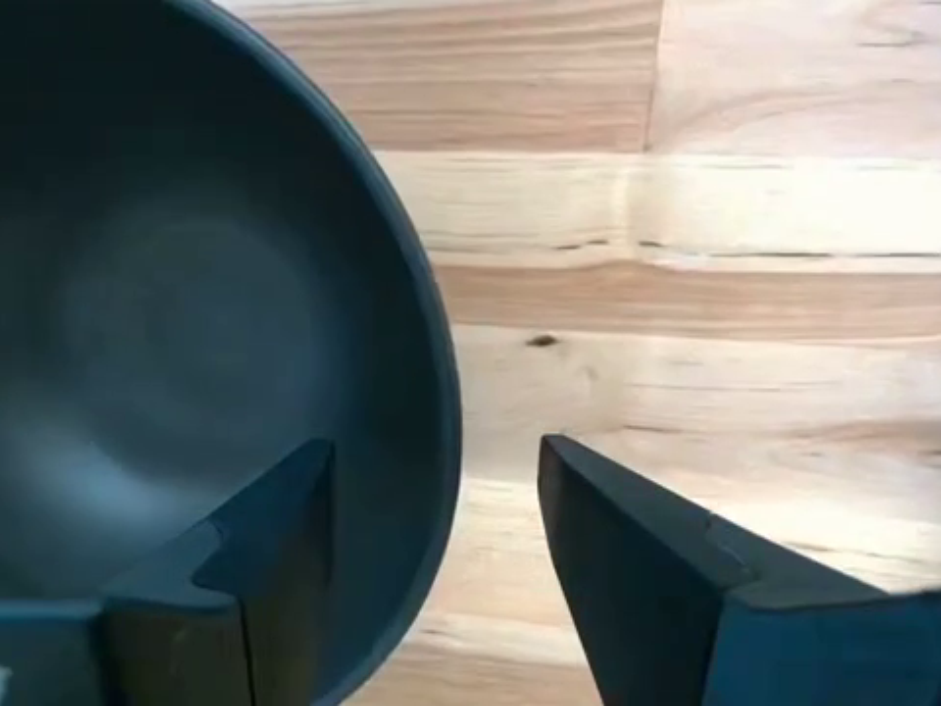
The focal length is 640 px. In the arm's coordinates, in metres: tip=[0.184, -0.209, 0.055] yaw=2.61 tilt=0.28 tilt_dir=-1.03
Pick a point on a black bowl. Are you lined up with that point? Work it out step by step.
Black bowl: pixel (91, 295)
Where the gripper would land: (446, 463)
Error right in the picture ≈ -0.104 m
Error up in the picture ≈ 0.020 m
Picture right, in the arm's axes = (cos(yaw), sin(yaw)) = (cos(2.61), sin(2.61)) = (-0.862, 0.507)
Picture up, in the arm's axes = (-sin(yaw), cos(yaw)) = (-0.507, -0.862)
Move = error right × picture right + error up × picture up = -0.104 × (-0.862, 0.507) + 0.020 × (-0.507, -0.862) = (0.080, -0.070) m
New position = tip + move = (0.184, -0.209) + (0.080, -0.070) = (0.264, -0.279) m
Length of the move = √(0.080² + (-0.070)²) = 0.106 m
Lined up (within 0.02 m)? 0.106 ≥ 0.02, so no
